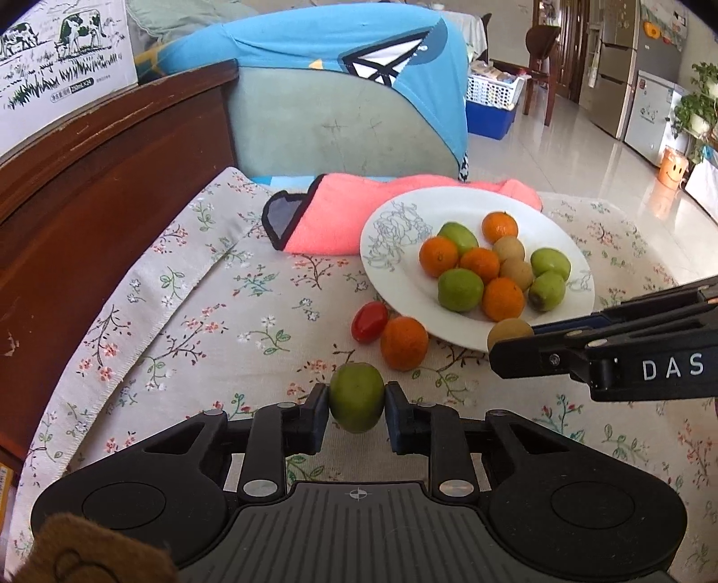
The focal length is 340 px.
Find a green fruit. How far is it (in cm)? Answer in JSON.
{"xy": [356, 397], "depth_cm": 13.1}
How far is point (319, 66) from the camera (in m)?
0.326
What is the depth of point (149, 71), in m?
0.326
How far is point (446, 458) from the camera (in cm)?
7.2
